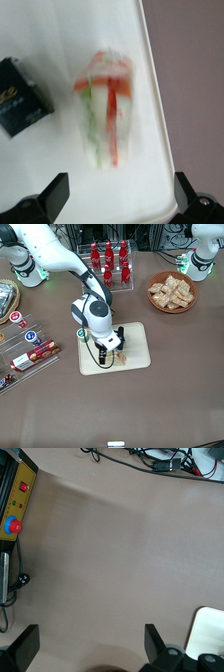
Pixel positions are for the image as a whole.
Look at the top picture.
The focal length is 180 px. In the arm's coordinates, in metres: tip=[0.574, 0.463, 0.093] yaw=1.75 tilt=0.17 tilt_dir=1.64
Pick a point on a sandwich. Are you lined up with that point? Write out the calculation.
Sandwich: at (105, 112)
Going straight down, the gripper lands at: (117, 147)
Gap right in the picture ≈ -0.012 m
Gap up in the picture ≈ 0.045 m
Picture right, in the arm's axes = (cos(yaw), sin(yaw)) = (cos(1.75), sin(1.75)) = (-0.178, 0.984)
Picture up, in the arm's axes = (-sin(yaw), cos(yaw)) = (-0.984, -0.178)
Move = gap right * picture right + gap up * picture up = -0.012 * (-0.178, 0.984) + 0.045 * (-0.984, -0.178) = (-0.042, -0.020) m
New position = tip + move = (0.574, 0.463) + (-0.042, -0.020) = (0.532, 0.443) m
Distance to move = sqrt((-0.042)^2 + (-0.020)^2) = 0.047 m
Lined up (within 0.02 m)? 0.047 >= 0.02, so no
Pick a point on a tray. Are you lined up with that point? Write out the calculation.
Tray: at (53, 42)
Going straight down, the gripper lands at: (117, 147)
Gap right in the picture ≈ -0.072 m
Gap up in the picture ≈ 0.131 m
Picture right, in the arm's axes = (cos(yaw), sin(yaw)) = (cos(1.75), sin(1.75)) = (-0.178, 0.984)
Picture up, in the arm's axes = (-sin(yaw), cos(yaw)) = (-0.984, -0.178)
Move = gap right * picture right + gap up * picture up = -0.072 * (-0.178, 0.984) + 0.131 * (-0.984, -0.178) = (-0.116, -0.094) m
New position = tip + move = (0.574, 0.463) + (-0.116, -0.094) = (0.458, 0.369) m
Distance to move = sqrt((-0.116)^2 + (-0.094)^2) = 0.149 m
Lined up (within 0.02 m)? 0.149 >= 0.02, so no
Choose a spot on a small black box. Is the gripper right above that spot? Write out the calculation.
Small black box: at (15, 96)
Going straight down, the gripper lands at: (117, 147)
Gap right in the picture ≈ -0.108 m
Gap up in the picture ≈ 0.067 m
Picture right, in the arm's axes = (cos(yaw), sin(yaw)) = (cos(1.75), sin(1.75)) = (-0.178, 0.984)
Picture up, in the arm's axes = (-sin(yaw), cos(yaw)) = (-0.984, -0.178)
Move = gap right * picture right + gap up * picture up = -0.108 * (-0.178, 0.984) + 0.067 * (-0.984, -0.178) = (-0.047, -0.118) m
New position = tip + move = (0.574, 0.463) + (-0.047, -0.118) = (0.527, 0.345) m
Distance to move = sqrt((-0.047)^2 + (-0.118)^2) = 0.127 m
Lined up (within 0.02 m)? 0.127 >= 0.02, so no
